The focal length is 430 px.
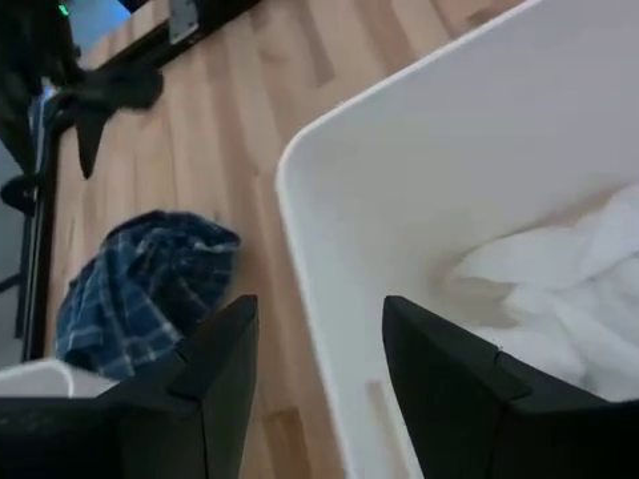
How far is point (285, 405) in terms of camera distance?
391 millimetres

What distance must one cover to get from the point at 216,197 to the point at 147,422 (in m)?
0.502

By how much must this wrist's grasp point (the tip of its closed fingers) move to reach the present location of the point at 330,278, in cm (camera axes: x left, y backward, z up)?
(-0.4, -8.2, 0.3)

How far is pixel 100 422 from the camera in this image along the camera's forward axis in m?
0.033

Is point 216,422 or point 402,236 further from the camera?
point 402,236

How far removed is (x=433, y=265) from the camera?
1.128 ft

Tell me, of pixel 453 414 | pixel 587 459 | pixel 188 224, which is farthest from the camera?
pixel 188 224

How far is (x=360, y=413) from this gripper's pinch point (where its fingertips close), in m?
0.071

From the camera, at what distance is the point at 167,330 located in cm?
35.8

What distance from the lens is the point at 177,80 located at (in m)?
0.646

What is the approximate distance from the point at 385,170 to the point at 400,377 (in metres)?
0.148

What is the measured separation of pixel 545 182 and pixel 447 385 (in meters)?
0.244

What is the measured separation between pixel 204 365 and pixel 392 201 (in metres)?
0.199

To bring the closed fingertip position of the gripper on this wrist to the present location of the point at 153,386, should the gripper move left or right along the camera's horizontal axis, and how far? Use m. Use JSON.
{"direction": "left", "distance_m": 0.025}

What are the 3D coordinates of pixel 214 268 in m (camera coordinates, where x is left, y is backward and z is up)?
(0.108, -0.434, -0.029)

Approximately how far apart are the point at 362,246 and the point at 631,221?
181mm

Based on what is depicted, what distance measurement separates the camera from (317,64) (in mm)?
534

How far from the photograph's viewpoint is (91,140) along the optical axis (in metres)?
0.338

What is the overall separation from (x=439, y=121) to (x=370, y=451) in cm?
14.7

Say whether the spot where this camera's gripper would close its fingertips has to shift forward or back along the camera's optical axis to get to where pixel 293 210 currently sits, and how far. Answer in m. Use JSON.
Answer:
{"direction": "forward", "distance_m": 0.074}

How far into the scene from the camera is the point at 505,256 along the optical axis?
327mm

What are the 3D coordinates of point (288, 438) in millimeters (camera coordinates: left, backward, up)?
(28, -379, -177)

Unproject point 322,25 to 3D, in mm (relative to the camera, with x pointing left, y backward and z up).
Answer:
(-3, -556, 275)

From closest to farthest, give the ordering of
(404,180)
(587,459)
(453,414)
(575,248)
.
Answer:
(587,459) → (453,414) → (404,180) → (575,248)

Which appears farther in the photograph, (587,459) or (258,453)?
(258,453)

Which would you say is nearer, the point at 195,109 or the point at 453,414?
the point at 453,414

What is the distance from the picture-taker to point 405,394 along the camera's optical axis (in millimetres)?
93
